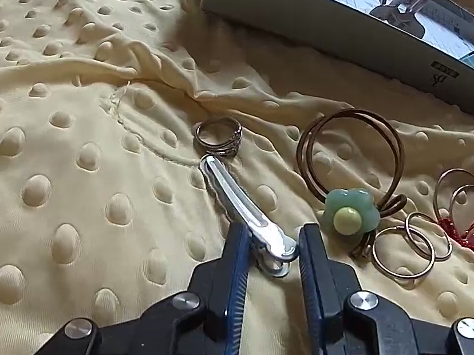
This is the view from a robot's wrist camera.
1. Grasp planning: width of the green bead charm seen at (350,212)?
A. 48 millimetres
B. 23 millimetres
B
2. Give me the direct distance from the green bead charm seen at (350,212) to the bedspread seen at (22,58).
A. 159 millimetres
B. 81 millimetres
A
